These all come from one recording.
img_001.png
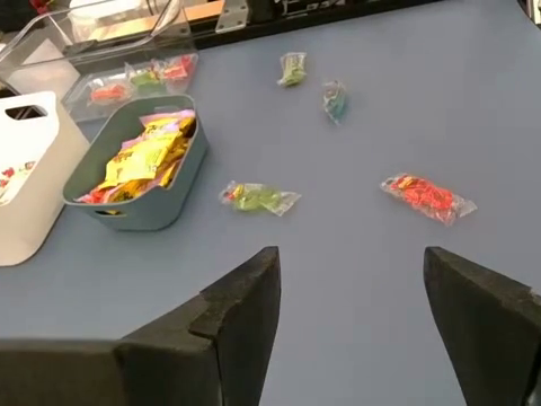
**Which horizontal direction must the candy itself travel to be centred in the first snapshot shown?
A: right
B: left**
B

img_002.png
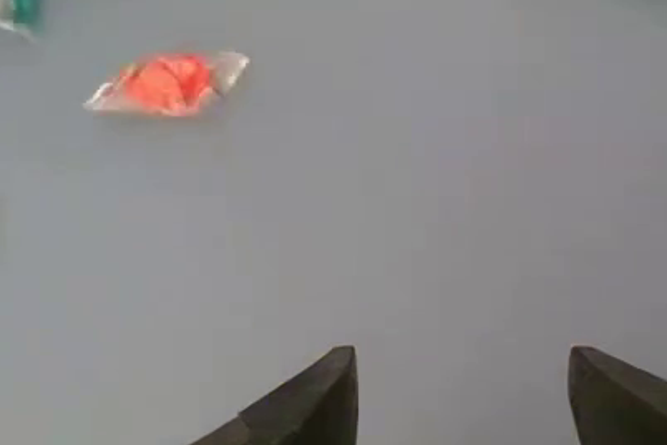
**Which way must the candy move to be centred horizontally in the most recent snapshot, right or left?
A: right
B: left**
A

